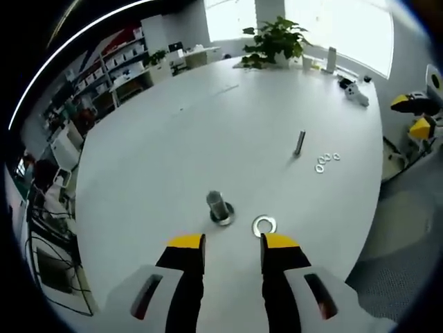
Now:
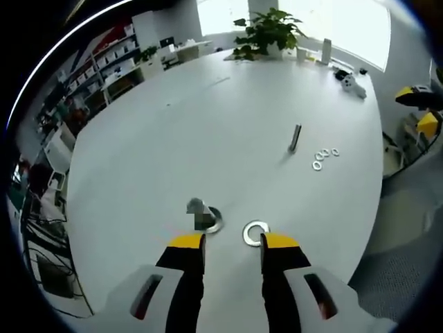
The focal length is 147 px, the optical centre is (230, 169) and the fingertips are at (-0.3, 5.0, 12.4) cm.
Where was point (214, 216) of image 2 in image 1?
[227, 210]
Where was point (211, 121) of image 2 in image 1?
[221, 127]
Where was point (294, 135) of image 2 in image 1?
[298, 141]
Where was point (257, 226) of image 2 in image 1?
[265, 220]
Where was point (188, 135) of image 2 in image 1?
[199, 139]
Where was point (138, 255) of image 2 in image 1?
[145, 251]
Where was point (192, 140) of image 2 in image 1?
[203, 143]
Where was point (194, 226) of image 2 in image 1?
[210, 217]
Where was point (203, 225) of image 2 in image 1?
[219, 217]
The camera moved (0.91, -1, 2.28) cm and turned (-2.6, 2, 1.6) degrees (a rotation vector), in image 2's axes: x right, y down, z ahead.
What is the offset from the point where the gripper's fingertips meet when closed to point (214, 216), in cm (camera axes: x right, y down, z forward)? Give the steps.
Match in image 1: (227, 210)
Lens distortion: small
With the camera's turn undone = (227, 210) rotated by (2.6, -2, -1.6) degrees = (223, 203)
Parallax in y = 203 - 216 = -13 px
Pixels from centre = 203 - 169 = 34 px
Depth = (focal length * move down - pixels from centre * move ahead) / parallax = (147 * (-1) - 34 * 2.28) / (-13) = (-147 - 77.52) / (-13) = -224.52 / (-13) = 17.3 cm
Right of the camera ≈ -1.9 cm
Down from the camera ≈ 5.7 cm
Offset = (right, down, depth) - fingertips = (-1.9, 5.7, 17.3) - (-0.3, 5.0, 12.4) = (-1.6, 0.7, 4.9) cm
Would closing now pinch that exact spot? no
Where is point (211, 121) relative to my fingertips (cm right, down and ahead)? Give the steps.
Match in image 1: (221, 127)
Lens distortion: small
With the camera's turn undone = (221, 127) rotated by (2.6, -2, -1.6) degrees = (214, 120)
Parallax in x = 214 - 211 = 3 px, too small to triangulate
Depth ≈ 32.5 cm
Right of the camera ≈ -4.5 cm
Down from the camera ≈ -10.9 cm
Offset = (right, down, depth) - fingertips = (-4.5, -10.9, 32.5) - (-0.3, 5.0, 12.4) = (-4.2, -15.9, 20.1) cm
Would closing now pinch that exact spot? no
